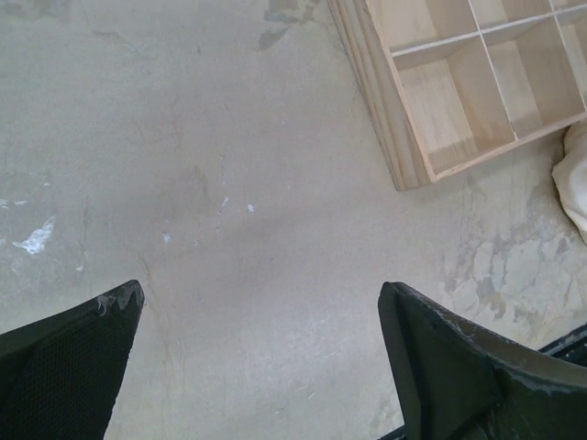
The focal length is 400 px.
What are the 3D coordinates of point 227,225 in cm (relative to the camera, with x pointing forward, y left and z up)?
(32.0, 5.4, -0.4)

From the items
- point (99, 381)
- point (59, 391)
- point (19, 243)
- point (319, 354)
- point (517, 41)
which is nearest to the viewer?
point (59, 391)

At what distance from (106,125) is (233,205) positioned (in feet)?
0.370

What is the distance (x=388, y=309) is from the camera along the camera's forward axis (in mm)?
146

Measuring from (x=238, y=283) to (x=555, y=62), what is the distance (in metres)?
0.406

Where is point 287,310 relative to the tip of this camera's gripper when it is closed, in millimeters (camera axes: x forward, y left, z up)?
(184, -4, -50)

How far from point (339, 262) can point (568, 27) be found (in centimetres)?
40.2

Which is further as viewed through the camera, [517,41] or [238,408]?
[517,41]

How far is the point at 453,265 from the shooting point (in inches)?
15.66

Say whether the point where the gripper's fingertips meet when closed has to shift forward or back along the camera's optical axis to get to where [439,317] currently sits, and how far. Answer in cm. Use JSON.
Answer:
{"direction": "back", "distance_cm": 4.0}

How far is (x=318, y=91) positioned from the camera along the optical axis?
360 millimetres

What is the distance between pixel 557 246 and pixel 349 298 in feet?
0.906

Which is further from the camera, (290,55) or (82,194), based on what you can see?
(290,55)

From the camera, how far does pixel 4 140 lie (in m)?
0.269

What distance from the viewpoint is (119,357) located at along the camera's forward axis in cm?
12.8

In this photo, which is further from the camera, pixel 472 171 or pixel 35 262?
pixel 472 171

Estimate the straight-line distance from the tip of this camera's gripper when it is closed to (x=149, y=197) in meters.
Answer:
0.188

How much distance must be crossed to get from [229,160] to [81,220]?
120 mm

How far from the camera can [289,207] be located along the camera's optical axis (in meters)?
0.340

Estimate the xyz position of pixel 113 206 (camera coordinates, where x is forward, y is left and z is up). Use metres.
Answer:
(0.290, 0.134, 0.010)

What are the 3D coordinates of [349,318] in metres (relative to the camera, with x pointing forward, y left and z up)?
(0.351, -0.050, -0.088)

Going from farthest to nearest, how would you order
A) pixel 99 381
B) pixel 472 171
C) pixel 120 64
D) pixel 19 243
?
pixel 472 171 > pixel 120 64 > pixel 19 243 > pixel 99 381

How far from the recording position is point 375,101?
362mm

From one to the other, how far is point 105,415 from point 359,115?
0.323 meters

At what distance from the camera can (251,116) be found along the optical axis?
0.335m

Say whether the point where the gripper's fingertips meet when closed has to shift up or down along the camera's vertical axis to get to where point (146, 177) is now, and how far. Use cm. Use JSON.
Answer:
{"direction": "up", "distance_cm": 5.9}

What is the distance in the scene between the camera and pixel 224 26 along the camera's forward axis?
13.13 inches
